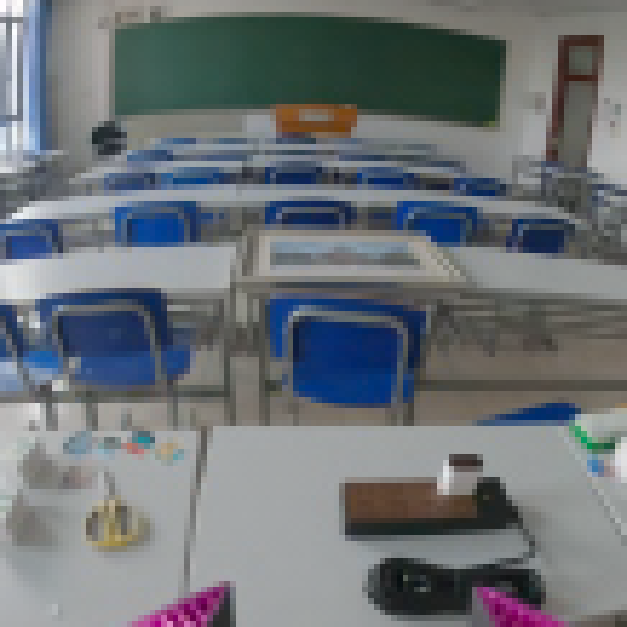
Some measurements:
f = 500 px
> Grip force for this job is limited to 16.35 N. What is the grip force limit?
The grip force limit is 16.35 N.
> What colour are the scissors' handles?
The scissors' handles are yellow.
> i need the depth for the point at (411, 348)
[metres] No need to be exact. Format: JSON
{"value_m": 1.2}
> Looking at this photo, what's the depth of the dark block at (428, 503) in metres? No need to be exact. Format: JSON
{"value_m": 0.6}
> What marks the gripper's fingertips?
The gripper's fingertips have dark ridges or stripes across them.
> What's the camera depth reading for the point at (25, 77) in metres? No need to be exact. Format: JSON
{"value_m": 5.6}
> Please tell me the depth of the point at (474, 186) as seen from the camera. [metres] No need to be exact. Format: JSON
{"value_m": 2.9}
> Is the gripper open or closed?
The gripper is open, with its two fingers wide apart.
